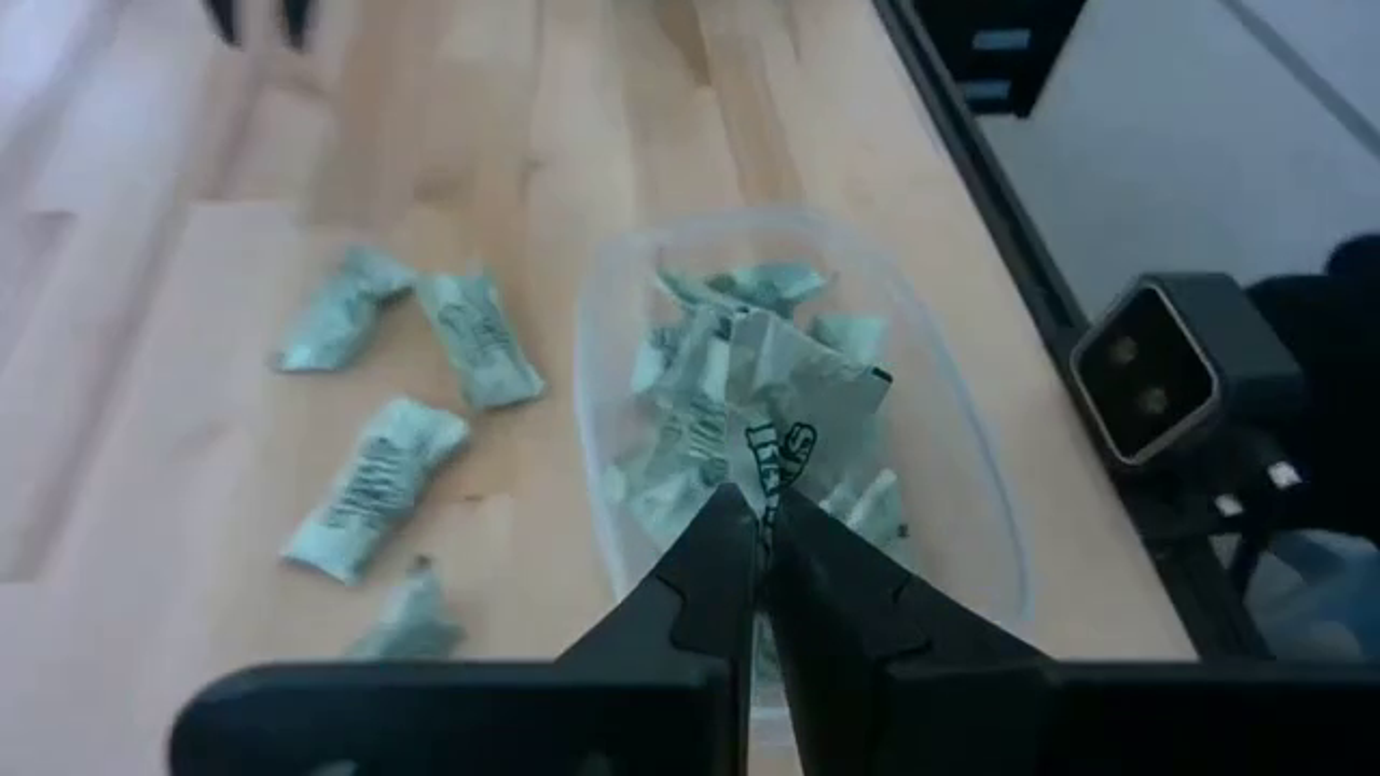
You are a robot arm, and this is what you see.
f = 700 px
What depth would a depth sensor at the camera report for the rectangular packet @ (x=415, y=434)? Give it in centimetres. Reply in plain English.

From the lens, the rectangular packet @ (x=415, y=434) is about 21.5 centimeters away.

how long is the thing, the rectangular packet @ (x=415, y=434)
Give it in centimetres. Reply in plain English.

The maximum extent of the rectangular packet @ (x=415, y=434) is roughly 5.6 centimeters.

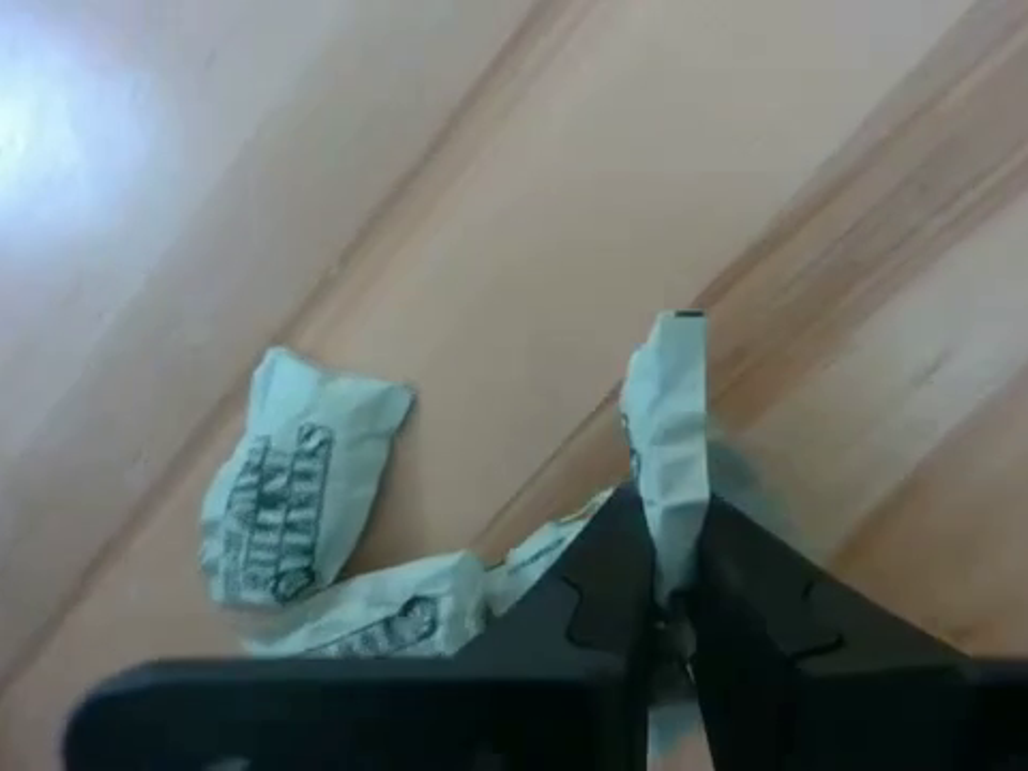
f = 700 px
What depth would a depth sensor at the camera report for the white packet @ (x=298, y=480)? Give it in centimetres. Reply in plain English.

From the lens, the white packet @ (x=298, y=480) is about 12.4 centimeters away.

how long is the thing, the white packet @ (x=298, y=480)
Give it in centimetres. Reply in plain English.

The maximum extent of the white packet @ (x=298, y=480) is roughly 4.5 centimeters.

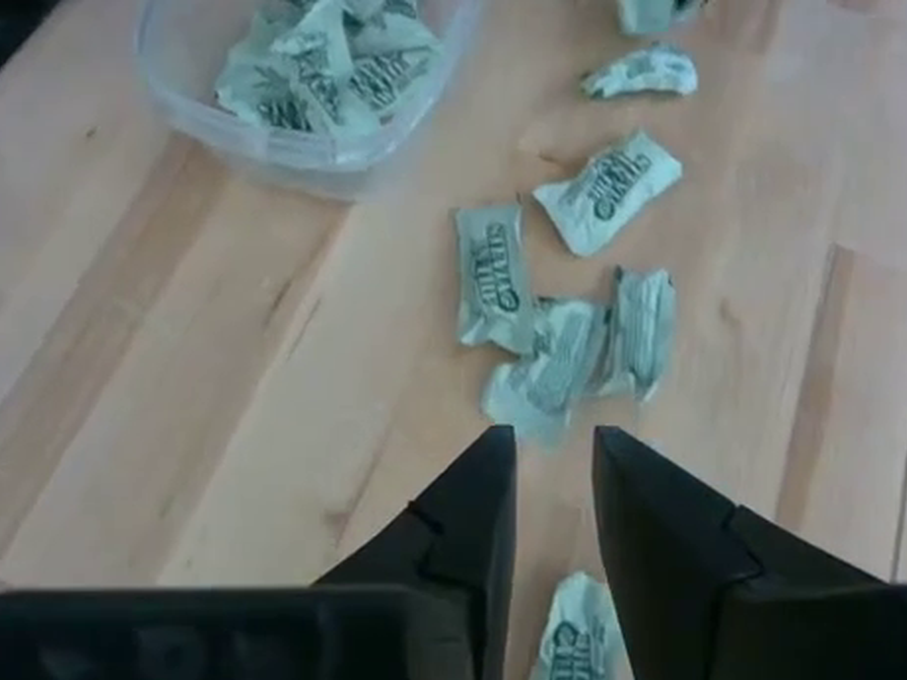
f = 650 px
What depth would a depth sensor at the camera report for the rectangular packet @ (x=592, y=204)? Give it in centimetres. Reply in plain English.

From the lens, the rectangular packet @ (x=592, y=204) is about 24.0 centimeters away.

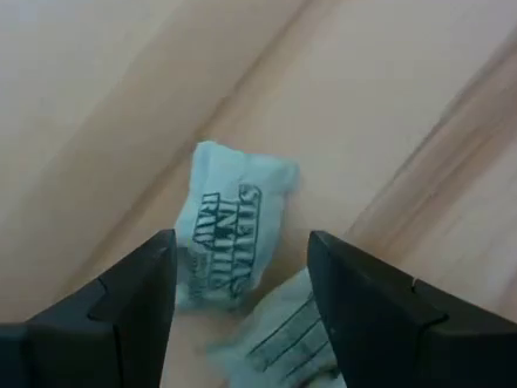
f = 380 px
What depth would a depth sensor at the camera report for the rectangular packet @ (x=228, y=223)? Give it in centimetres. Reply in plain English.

From the lens, the rectangular packet @ (x=228, y=223) is about 11.0 centimeters away.

